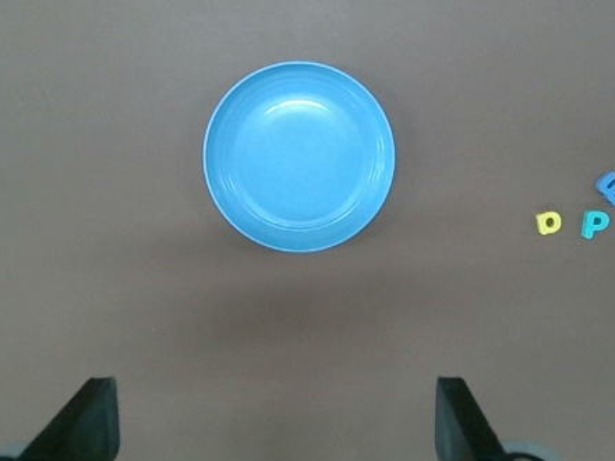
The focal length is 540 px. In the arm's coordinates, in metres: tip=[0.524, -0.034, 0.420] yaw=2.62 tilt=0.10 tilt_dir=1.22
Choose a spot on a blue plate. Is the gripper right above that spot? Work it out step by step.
Blue plate: pixel (300, 144)
Spot straight below the gripper: (296, 172)
Gap right in the image ≈ 0.005 m
Gap up in the image ≈ 0.029 m
Image right, in the arm's axes = (cos(yaw), sin(yaw)) = (cos(2.62), sin(2.62)) = (-0.867, 0.498)
Image up, in the arm's axes = (-sin(yaw), cos(yaw)) = (-0.498, -0.867)
Move = gap right × image right + gap up × image up = 0.005 × (-0.867, 0.498) + 0.029 × (-0.498, -0.867) = (-0.019, -0.023) m
Target = tip + move = (0.524, -0.034) + (-0.019, -0.023) = (0.505, -0.057) m
Distance to move = √((-0.019)² + (-0.023)²) = 0.030 m
Lined up (within 0.02 m)? 0.030 ≥ 0.02, so no
